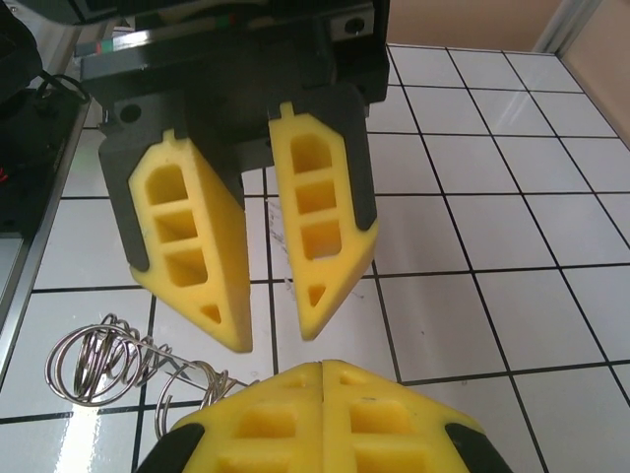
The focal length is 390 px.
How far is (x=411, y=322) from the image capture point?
1.140 ft

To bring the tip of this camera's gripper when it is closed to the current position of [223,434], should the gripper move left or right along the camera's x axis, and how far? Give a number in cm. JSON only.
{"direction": "left", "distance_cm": 1.7}

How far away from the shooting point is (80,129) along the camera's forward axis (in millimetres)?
426

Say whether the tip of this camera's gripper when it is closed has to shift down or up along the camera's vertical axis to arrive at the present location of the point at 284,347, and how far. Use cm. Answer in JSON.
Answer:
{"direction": "down", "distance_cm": 5.4}

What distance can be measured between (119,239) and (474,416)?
0.343 m

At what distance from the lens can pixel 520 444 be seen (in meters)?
0.301

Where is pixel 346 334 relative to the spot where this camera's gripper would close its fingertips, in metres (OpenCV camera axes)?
(0.025, 0.046, 0.241)

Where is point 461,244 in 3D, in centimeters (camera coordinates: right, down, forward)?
(15.2, 0.4, 40.4)

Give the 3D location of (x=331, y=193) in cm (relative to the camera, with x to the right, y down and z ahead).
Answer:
(0.5, -1.3, 10.8)

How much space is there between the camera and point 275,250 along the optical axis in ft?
1.219

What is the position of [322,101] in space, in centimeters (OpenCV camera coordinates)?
(0.2, -3.7, 10.3)

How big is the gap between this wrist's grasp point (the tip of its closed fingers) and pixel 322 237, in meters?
0.039

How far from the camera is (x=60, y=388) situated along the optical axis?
0.280m

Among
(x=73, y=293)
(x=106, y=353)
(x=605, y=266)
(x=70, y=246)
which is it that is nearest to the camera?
(x=106, y=353)

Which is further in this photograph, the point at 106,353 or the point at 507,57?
the point at 507,57

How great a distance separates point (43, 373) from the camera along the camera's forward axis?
287 mm

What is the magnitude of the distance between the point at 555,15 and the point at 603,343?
57.8 cm

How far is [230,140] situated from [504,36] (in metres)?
0.716

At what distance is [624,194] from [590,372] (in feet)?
0.858

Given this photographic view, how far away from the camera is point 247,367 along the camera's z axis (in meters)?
0.308

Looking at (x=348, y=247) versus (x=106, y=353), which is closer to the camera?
(x=348, y=247)

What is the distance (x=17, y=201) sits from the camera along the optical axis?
0.355m

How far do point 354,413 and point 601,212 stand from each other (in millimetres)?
515

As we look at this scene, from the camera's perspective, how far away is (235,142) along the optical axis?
146 millimetres

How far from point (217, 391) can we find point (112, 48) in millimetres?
248

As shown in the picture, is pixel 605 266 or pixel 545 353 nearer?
pixel 545 353

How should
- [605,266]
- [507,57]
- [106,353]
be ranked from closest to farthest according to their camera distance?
1. [106,353]
2. [605,266]
3. [507,57]
